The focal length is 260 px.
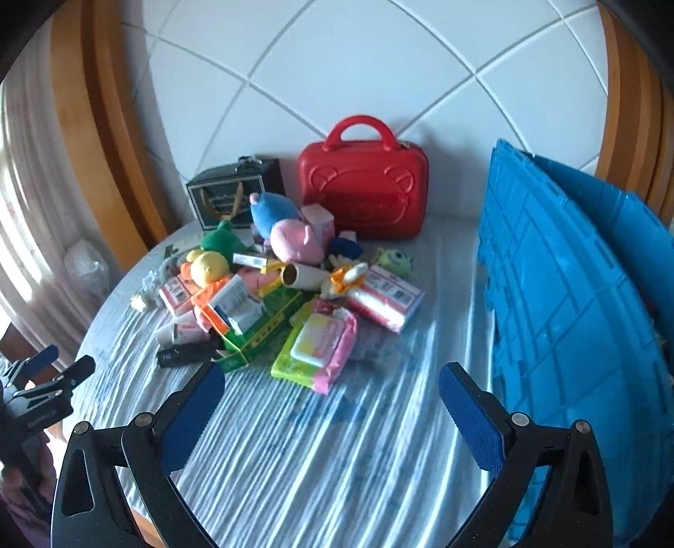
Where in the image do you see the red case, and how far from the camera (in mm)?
[365, 198], 542 mm

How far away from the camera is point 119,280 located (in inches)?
44.81

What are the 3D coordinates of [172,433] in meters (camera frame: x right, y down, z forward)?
(-0.051, 0.047, 0.062)

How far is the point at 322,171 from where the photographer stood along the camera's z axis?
518 millimetres

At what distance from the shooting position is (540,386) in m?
0.167

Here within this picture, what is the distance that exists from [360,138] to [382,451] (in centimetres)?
65.2

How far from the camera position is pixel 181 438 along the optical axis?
66mm

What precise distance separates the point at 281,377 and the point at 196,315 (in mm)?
203

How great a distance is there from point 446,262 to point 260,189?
1.655ft

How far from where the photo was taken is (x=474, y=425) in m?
0.073

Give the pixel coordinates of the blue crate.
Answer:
[581, 321]

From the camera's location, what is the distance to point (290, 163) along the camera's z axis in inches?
27.04

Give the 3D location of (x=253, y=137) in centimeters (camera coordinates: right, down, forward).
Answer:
(-22.8, -43.5, 63.7)

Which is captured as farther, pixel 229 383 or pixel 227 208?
pixel 227 208

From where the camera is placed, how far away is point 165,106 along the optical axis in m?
0.556

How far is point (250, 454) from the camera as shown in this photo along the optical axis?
12.26 inches

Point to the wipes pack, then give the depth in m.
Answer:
(316, 342), 0.405 m

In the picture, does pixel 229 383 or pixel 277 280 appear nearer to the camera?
pixel 229 383

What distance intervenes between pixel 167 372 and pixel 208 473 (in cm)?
22.1

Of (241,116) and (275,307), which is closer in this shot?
(275,307)
